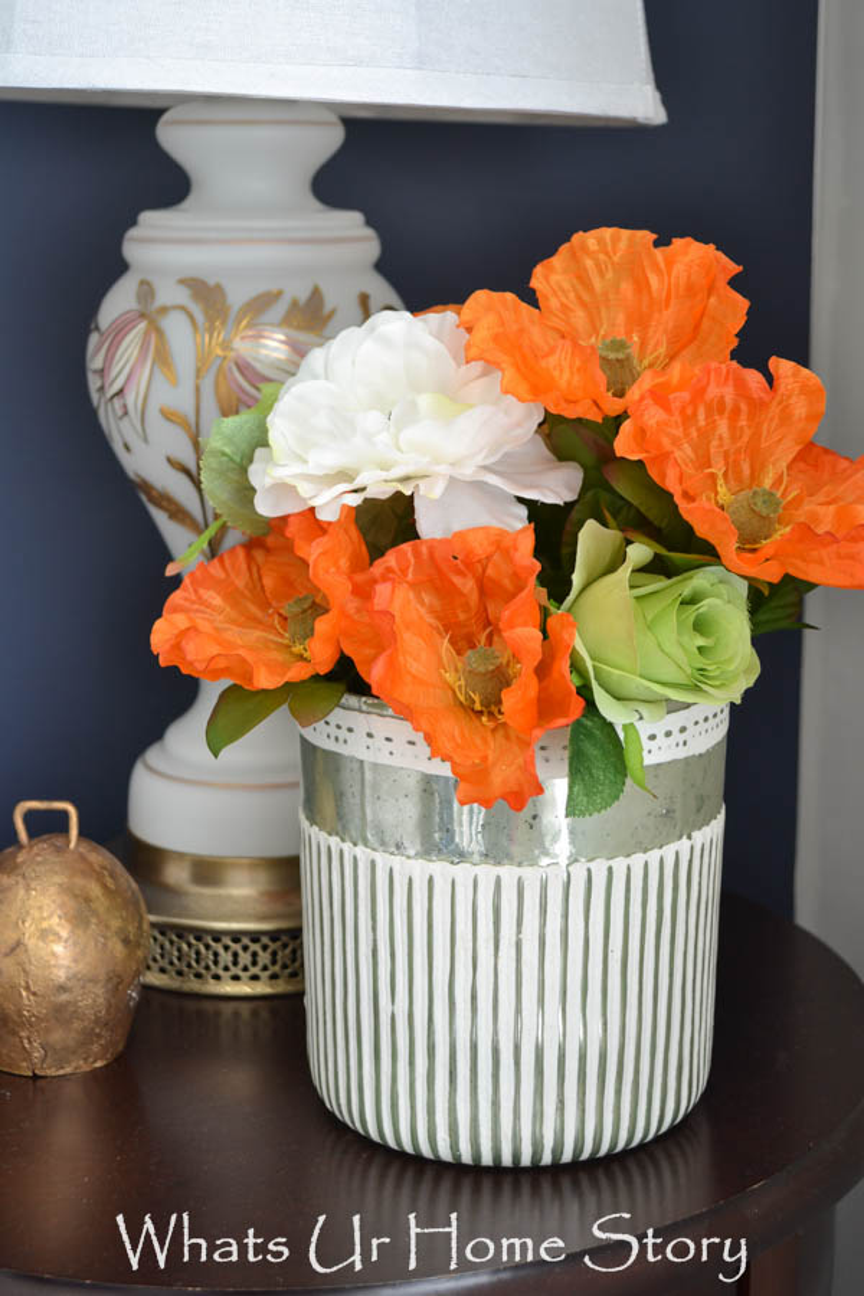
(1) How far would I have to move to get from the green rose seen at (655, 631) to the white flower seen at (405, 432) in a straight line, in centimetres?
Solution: ~11.2 cm
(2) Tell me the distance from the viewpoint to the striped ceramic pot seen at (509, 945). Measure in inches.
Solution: Roughly 34.4 in from the viewpoint.
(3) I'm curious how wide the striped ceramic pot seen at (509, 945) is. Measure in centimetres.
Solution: I'd say 16.0 cm.
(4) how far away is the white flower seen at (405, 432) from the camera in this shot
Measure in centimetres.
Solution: Approximately 85.0 cm.
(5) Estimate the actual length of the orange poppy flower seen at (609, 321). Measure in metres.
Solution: About 0.099 m.
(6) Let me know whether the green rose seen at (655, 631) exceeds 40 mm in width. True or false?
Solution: True.
